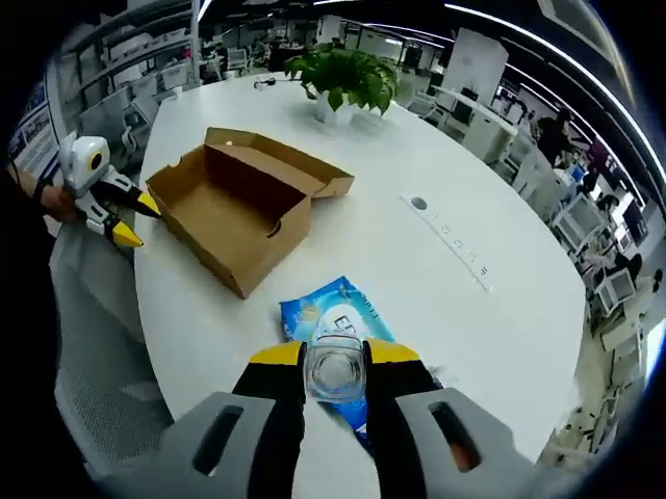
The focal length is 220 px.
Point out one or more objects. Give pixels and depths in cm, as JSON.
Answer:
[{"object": "potted plant", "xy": [350, 73], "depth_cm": 48.4}, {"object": "socket strip", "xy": [447, 239], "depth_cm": 42.2}, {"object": "brown cardboard shoe box", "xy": [245, 203], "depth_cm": 40.0}]

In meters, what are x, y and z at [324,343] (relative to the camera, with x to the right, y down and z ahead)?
(-0.005, 0.052, 0.107)

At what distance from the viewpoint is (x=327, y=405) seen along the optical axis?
0.224 m

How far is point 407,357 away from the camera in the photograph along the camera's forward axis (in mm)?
85

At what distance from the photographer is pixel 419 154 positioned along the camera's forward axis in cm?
63.4

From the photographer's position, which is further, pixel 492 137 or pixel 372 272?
pixel 492 137

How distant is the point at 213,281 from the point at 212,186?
0.233 meters

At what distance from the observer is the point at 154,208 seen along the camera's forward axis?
0.236 meters

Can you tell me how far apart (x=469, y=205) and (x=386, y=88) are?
0.426 m

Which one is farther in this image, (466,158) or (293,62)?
(466,158)

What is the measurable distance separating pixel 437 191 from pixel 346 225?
0.295 metres

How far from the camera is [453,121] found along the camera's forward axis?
3283 mm

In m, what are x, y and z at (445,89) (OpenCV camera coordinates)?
(1.732, -2.419, 2.429)

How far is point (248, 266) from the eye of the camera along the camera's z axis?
255mm

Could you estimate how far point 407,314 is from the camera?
12.36 inches

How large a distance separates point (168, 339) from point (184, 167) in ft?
1.079

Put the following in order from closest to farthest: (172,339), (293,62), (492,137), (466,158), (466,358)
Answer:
(172,339) → (466,358) → (293,62) → (466,158) → (492,137)

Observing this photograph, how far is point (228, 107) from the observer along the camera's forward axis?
72.9cm
